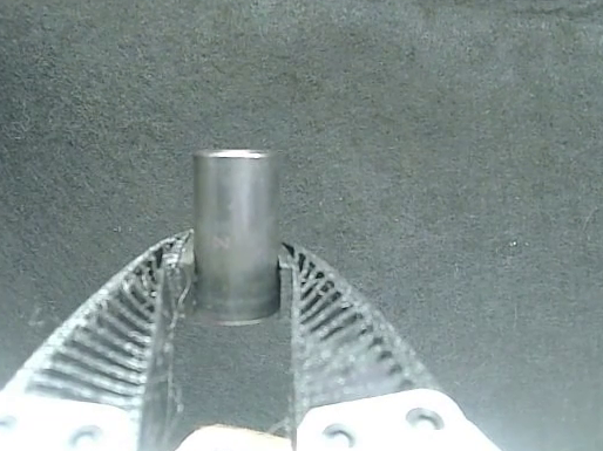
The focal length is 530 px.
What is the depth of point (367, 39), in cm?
23.9
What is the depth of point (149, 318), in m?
0.099
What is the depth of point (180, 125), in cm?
24.0
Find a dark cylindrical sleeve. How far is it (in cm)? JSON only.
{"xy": [235, 202], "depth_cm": 11.2}
